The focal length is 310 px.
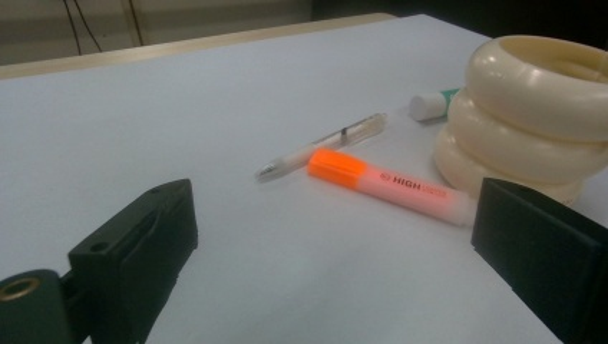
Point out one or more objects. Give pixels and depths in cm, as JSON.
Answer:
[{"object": "cream holder", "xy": [525, 116], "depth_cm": 17.8}]

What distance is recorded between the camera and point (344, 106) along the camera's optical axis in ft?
1.069

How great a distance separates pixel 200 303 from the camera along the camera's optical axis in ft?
0.535

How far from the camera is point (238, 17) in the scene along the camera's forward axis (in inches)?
62.94

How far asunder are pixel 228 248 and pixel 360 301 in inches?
3.25

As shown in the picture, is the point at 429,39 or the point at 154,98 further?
the point at 429,39

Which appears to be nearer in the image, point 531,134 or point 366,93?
point 531,134

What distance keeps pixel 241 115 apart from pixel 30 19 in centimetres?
129.3

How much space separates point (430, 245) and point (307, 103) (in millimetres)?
187

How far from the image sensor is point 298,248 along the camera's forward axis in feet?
0.632

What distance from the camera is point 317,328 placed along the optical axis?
158 millimetres

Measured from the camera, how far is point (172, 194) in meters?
0.079

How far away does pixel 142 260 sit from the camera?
0.214 feet

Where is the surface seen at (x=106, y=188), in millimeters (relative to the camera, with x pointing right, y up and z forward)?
(-138, -11, 217)

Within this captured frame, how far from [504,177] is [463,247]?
0.054 m

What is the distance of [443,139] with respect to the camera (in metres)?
0.244

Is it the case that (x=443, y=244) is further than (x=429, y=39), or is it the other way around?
(x=429, y=39)

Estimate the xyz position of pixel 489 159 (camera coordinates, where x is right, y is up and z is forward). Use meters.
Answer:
(0.122, 0.008, 0.204)
